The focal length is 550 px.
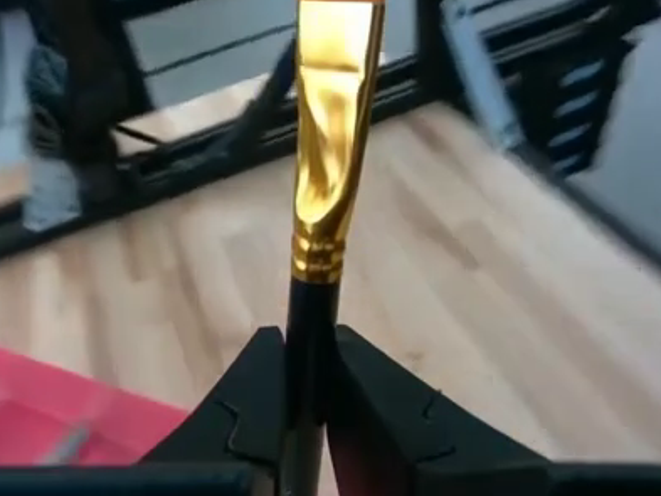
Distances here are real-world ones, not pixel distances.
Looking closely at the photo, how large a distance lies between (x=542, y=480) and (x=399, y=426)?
3.0cm

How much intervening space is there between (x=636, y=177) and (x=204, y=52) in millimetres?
2047

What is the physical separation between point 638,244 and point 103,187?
17.99 inches

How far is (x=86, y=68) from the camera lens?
42.5 centimetres

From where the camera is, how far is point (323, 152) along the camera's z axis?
8.1 centimetres

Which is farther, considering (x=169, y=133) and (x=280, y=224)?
(x=169, y=133)

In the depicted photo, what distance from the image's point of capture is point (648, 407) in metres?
0.347

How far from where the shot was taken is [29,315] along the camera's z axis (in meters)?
0.448

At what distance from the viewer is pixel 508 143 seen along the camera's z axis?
538mm

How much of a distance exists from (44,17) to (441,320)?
367mm

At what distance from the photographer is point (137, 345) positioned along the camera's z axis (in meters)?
0.413

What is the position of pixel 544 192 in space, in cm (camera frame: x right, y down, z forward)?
(17.8, -4.7, 48.8)

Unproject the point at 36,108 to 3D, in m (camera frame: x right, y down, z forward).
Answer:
(-0.253, -0.121, 0.439)

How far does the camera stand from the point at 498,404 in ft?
1.169

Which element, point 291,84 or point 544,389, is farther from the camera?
point 291,84

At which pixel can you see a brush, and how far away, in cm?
(322, 197), 8.3 cm

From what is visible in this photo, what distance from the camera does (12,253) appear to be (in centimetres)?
50.2

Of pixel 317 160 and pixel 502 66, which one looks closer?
pixel 317 160
